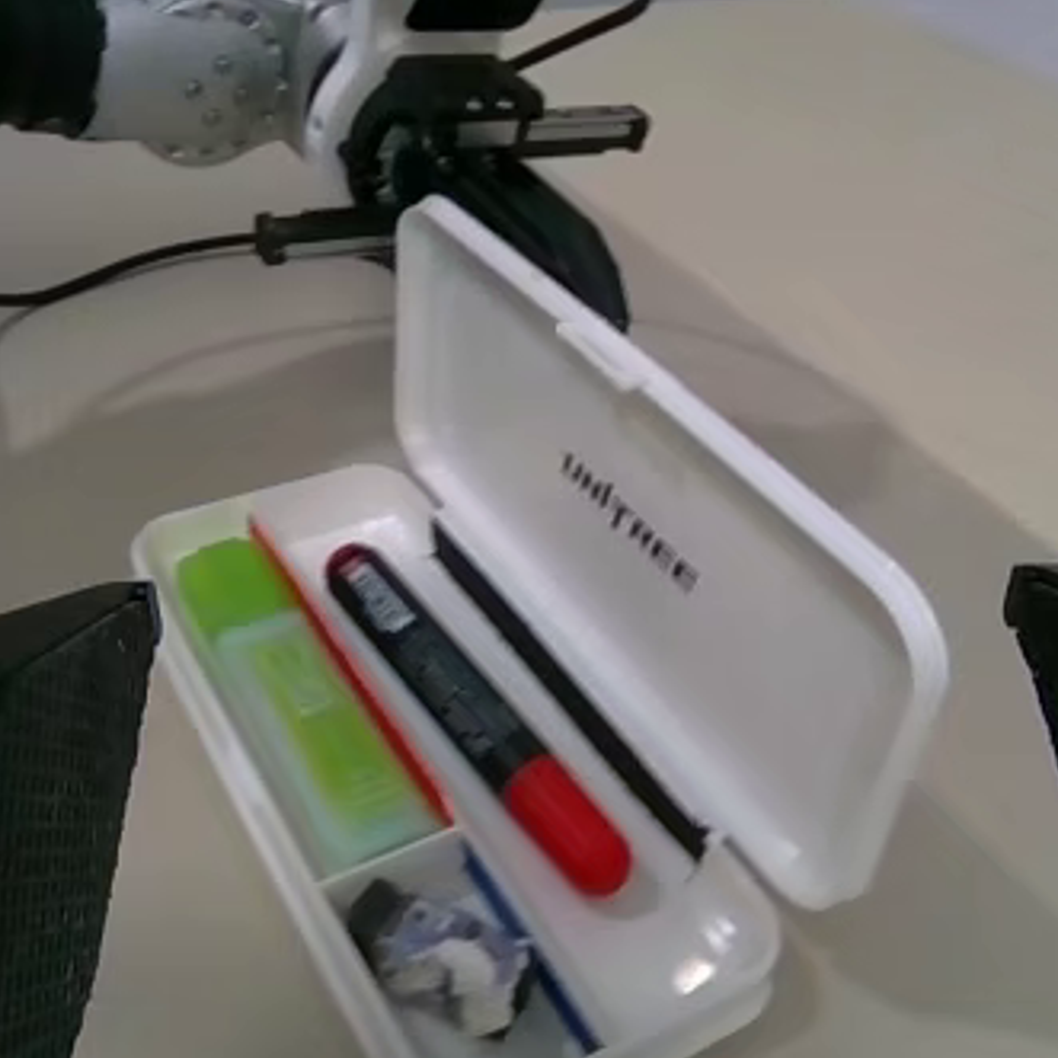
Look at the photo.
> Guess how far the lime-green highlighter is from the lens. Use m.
about 0.281 metres
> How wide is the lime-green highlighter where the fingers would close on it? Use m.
about 0.025 metres
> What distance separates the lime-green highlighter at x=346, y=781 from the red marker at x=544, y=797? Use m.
about 0.044 metres
